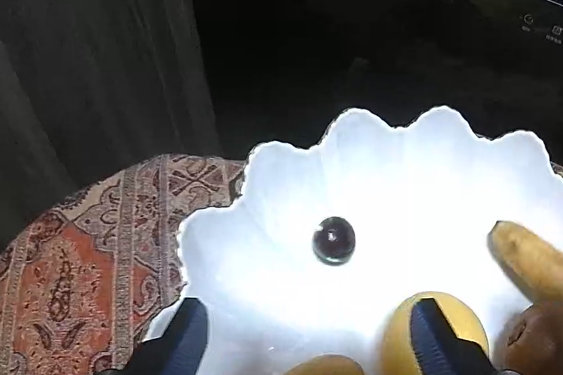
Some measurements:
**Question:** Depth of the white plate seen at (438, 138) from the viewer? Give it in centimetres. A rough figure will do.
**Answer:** Roughly 24 cm.

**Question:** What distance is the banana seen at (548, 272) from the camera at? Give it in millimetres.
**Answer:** The depth is 198 mm.

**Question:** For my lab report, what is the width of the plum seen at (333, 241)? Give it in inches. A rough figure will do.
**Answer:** 1 in, roughly.

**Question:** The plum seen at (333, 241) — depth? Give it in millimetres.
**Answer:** Roughly 225 mm.

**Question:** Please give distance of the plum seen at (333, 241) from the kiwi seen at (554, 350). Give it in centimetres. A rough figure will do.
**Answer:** 14 cm or so.

